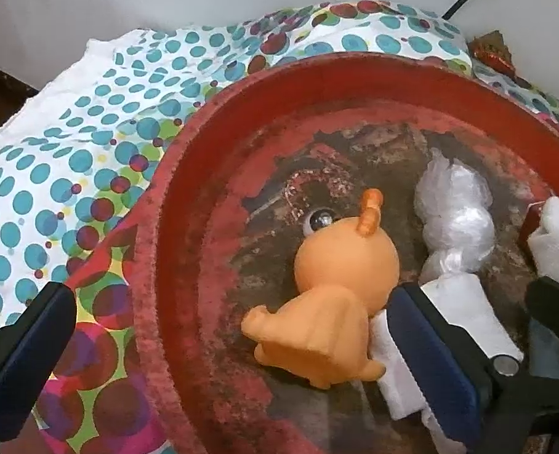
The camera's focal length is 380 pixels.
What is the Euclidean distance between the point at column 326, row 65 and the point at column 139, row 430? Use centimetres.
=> ~24.4 cm.
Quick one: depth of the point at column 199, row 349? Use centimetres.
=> ~16.3 cm.
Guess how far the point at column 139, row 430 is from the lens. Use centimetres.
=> ~13.8 cm.
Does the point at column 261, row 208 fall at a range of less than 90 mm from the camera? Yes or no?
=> No.
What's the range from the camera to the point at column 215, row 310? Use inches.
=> ~6.9 in.
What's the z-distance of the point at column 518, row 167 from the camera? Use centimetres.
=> ~26.5 cm.
